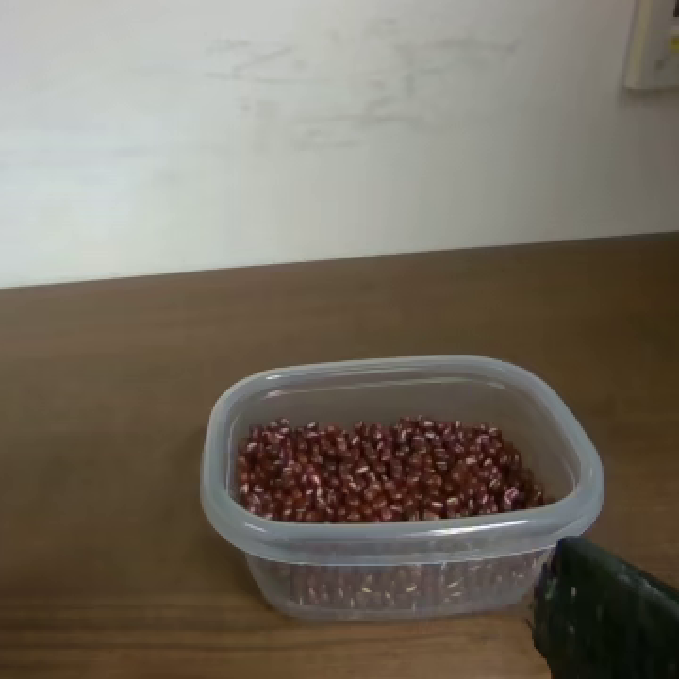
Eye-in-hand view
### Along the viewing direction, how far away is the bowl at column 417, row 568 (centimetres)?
24

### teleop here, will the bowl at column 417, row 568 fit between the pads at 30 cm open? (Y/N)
Y

